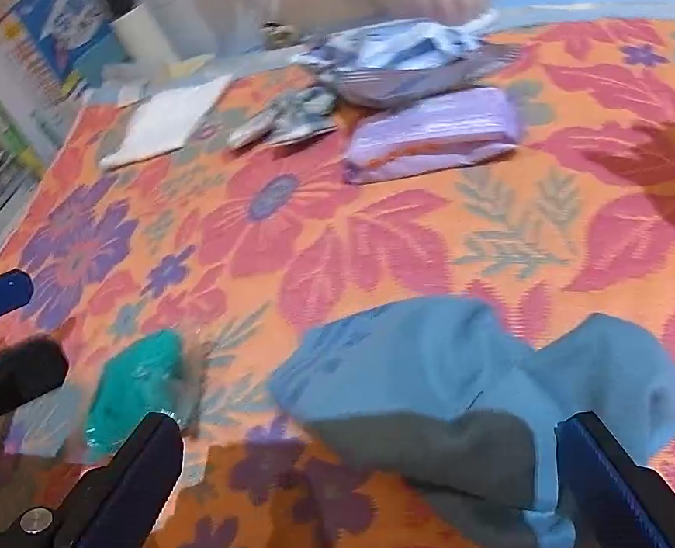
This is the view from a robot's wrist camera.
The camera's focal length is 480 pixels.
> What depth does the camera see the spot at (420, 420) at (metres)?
0.128 meters
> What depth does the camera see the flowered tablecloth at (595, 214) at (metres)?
0.161 meters
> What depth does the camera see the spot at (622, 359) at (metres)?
0.109 meters
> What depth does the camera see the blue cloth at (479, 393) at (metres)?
0.127 meters
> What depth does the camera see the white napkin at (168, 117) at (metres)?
0.390 meters
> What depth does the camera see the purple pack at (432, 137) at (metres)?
0.203 meters
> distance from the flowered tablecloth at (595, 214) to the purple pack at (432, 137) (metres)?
0.079 meters
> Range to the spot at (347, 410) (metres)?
0.143 meters
